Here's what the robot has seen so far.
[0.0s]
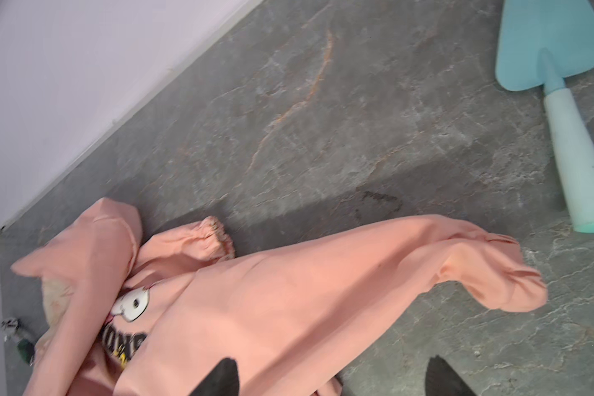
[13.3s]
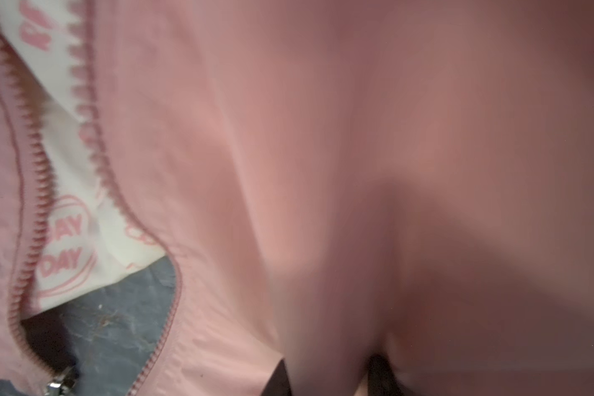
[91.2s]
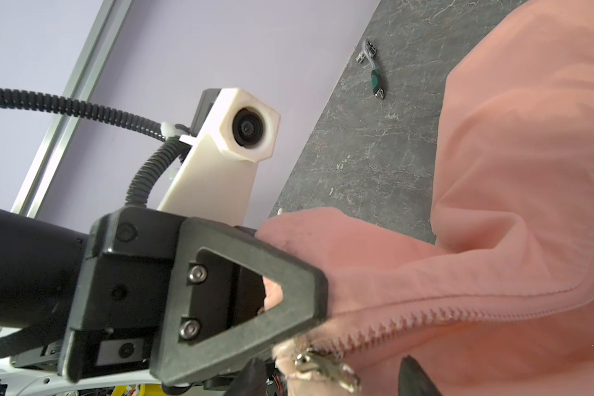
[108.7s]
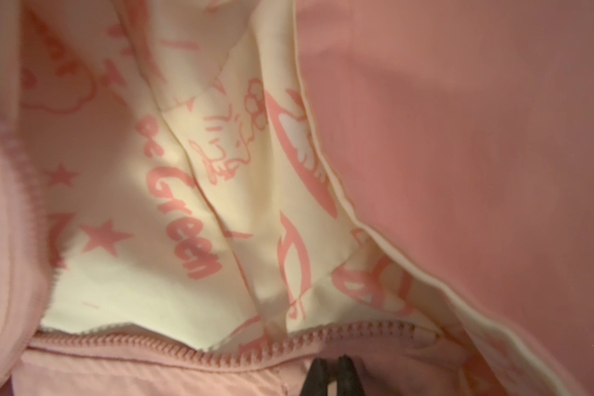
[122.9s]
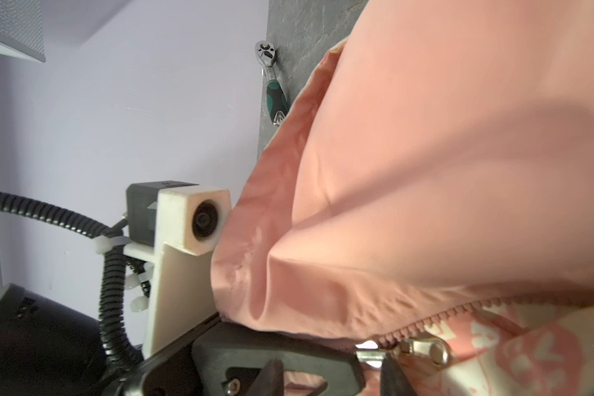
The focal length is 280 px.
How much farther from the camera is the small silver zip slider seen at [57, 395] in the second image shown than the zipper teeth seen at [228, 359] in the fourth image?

0.060 metres

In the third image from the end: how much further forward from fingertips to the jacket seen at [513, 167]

0.173 metres

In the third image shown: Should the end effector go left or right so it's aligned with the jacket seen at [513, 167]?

Right

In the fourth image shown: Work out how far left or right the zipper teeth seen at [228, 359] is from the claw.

0.035 metres left

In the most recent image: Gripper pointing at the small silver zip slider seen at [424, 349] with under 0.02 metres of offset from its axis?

No

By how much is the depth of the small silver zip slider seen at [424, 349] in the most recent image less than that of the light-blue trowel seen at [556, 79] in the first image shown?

0.113 metres

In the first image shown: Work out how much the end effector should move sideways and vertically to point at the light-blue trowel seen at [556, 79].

0.178 metres right and 0.075 metres up

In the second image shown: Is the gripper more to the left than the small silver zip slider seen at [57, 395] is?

No

